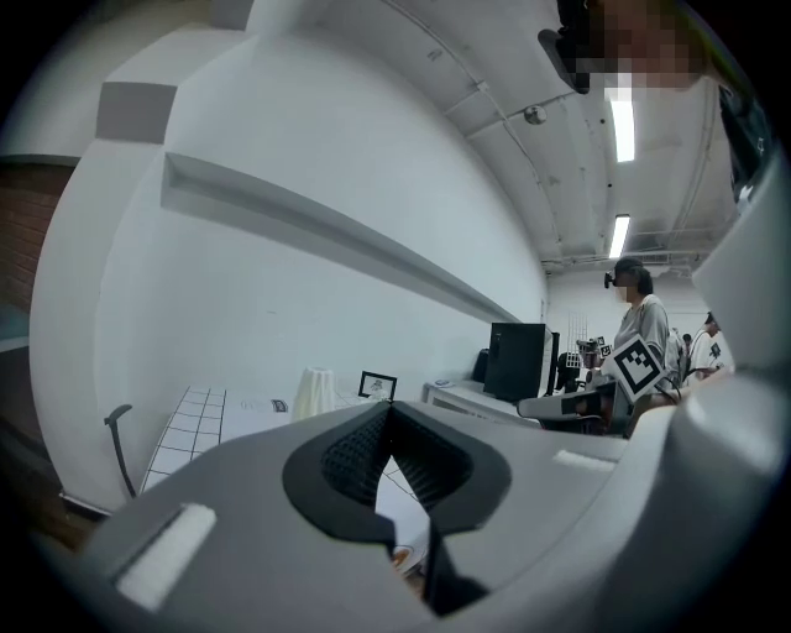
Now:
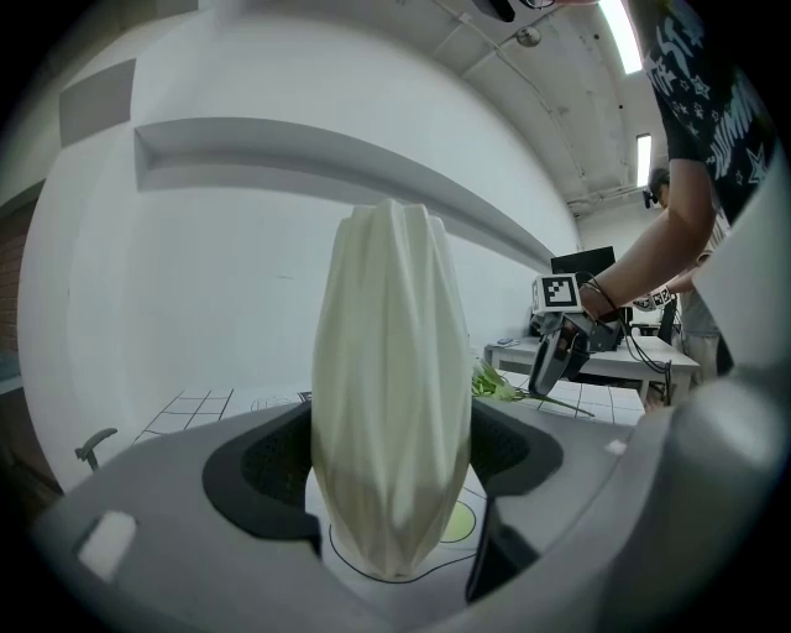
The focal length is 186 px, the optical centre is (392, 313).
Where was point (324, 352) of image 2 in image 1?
[297, 402]
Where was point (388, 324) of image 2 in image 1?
[312, 400]
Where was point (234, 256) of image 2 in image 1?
[236, 289]
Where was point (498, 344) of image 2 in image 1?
[435, 384]
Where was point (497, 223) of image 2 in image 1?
[456, 284]
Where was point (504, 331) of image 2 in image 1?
[444, 374]
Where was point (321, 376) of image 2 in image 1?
[296, 407]
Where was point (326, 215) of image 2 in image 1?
[310, 266]
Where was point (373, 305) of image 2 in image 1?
[309, 396]
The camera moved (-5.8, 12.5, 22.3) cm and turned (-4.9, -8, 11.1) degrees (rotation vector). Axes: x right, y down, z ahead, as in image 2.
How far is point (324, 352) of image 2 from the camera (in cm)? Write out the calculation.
Same point in image 1: (297, 402)
Lens distortion: too large to triangulate
Estimated depth ≈ 8.2 cm
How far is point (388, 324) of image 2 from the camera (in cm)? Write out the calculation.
Same point in image 1: (312, 400)
Lens distortion: too large to triangulate
Estimated depth ≈ 7.7 cm
